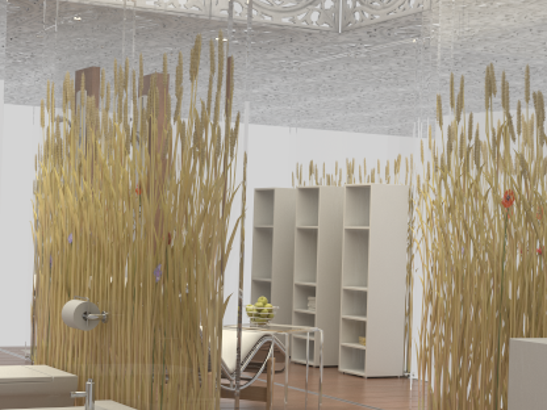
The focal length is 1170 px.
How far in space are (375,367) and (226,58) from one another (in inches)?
215

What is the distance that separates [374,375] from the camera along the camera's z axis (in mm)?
8892

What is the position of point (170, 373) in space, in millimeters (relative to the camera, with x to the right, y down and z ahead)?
(-360, 589, 4040)

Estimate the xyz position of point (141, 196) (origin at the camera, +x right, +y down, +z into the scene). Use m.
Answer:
(-0.49, -0.03, 4.31)

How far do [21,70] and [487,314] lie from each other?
9.05 meters

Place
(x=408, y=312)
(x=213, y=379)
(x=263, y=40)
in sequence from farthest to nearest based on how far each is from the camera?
(x=263, y=40) > (x=408, y=312) > (x=213, y=379)

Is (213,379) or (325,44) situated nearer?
(213,379)

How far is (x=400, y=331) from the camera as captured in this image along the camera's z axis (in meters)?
9.02

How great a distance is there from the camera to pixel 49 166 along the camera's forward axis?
5.19 metres

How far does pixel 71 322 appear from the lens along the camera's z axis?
455cm

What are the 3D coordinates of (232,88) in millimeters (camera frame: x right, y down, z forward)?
(-137, -381, 3829)

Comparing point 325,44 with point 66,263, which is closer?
point 66,263

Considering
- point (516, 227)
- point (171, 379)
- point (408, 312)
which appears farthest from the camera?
point (408, 312)

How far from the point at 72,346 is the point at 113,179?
0.79 meters

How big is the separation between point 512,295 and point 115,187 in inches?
61.3

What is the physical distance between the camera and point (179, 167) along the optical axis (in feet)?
13.3

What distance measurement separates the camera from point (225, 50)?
379 cm

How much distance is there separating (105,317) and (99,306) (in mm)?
110

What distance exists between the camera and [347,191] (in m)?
9.21

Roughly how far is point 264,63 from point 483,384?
7.62 meters

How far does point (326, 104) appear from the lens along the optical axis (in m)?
10.1

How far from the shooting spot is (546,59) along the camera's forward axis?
4.33 meters

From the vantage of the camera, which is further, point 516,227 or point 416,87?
point 416,87
